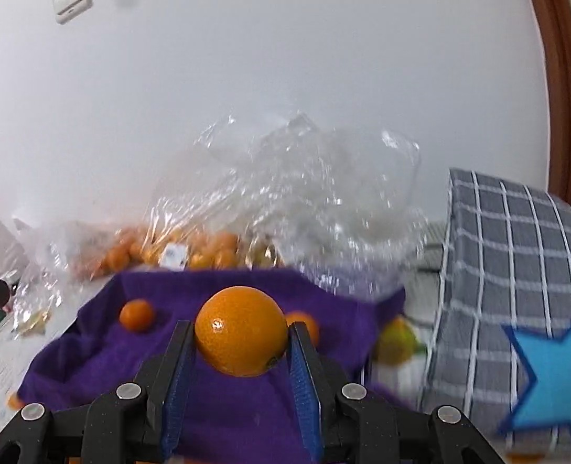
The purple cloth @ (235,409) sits 0.24 m from the camera.
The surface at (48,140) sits 0.53 m from the camera.
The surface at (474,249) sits 0.29 m from the camera.
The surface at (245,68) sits 0.45 m from the camera.
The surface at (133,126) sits 0.51 m from the camera.
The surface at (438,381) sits 0.21 m from the camera.
